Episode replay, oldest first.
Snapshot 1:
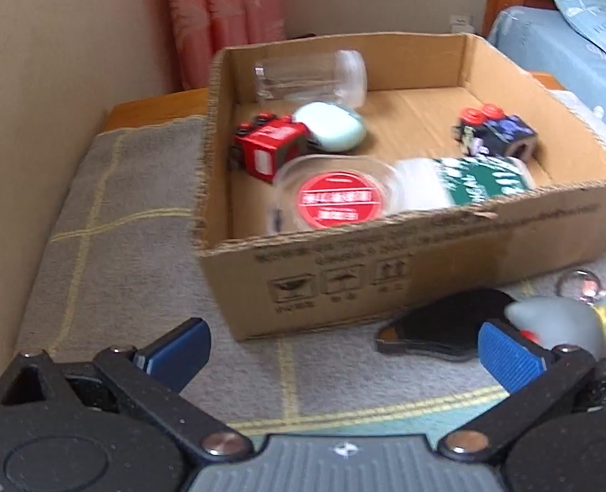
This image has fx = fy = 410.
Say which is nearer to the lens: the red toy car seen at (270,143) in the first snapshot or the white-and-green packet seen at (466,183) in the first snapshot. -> The white-and-green packet.
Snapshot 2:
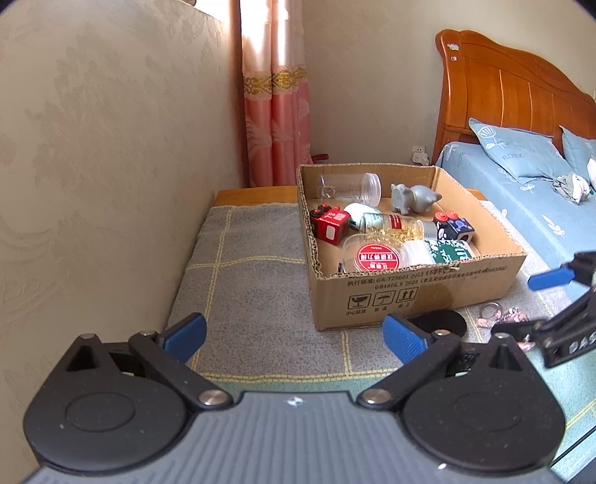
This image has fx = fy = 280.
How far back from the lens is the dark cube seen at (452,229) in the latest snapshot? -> Roughly 0.330m.
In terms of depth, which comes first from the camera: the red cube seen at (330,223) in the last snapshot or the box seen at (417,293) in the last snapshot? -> The box.
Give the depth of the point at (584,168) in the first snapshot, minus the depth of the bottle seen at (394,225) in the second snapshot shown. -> -0.070m.
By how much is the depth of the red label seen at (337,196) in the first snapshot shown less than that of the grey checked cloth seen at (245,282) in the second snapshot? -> 0.100m.
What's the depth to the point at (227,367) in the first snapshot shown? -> Roughly 0.217m.
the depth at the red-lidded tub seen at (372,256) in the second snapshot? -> Roughly 0.275m.
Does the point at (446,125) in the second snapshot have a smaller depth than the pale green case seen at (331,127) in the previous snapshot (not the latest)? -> No.
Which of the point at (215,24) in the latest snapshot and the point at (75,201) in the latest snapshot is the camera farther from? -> The point at (215,24) in the latest snapshot.
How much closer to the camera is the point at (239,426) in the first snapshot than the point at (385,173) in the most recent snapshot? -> 0.235m.
